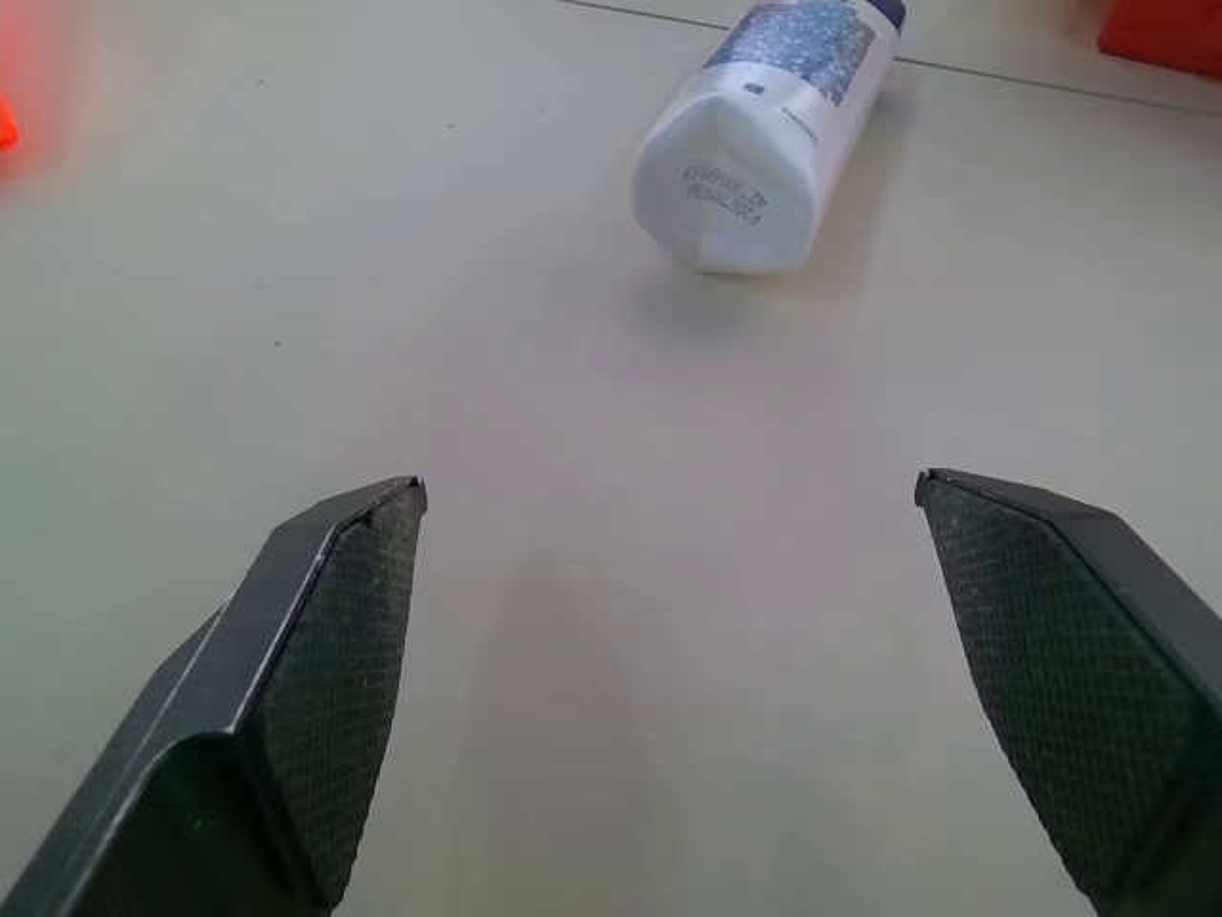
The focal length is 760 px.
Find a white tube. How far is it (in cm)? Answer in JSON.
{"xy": [768, 132], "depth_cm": 16.0}
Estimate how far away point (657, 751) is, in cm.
10.6
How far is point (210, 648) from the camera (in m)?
0.061
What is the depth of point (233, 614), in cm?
6.3
